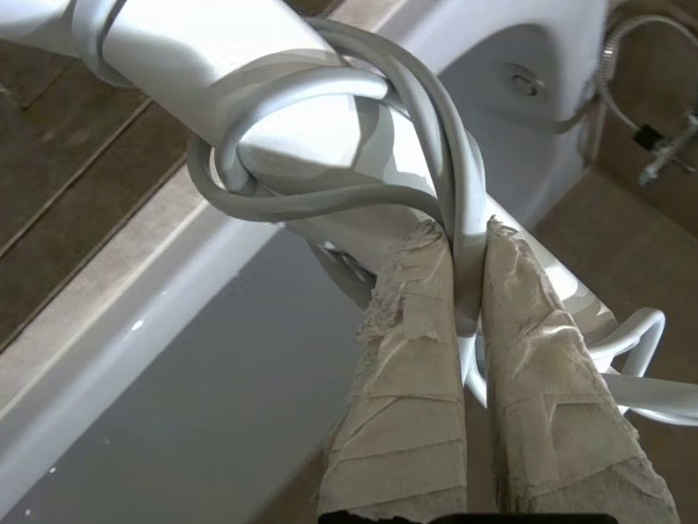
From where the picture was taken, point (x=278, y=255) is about 58.4 cm away.
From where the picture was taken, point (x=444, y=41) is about 46.3 cm away.
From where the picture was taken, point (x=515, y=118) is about 79.4 cm away.
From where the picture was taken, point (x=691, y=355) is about 97.9 cm away.
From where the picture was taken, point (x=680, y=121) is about 76.5 cm away.
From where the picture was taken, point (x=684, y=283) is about 101.6 cm away.
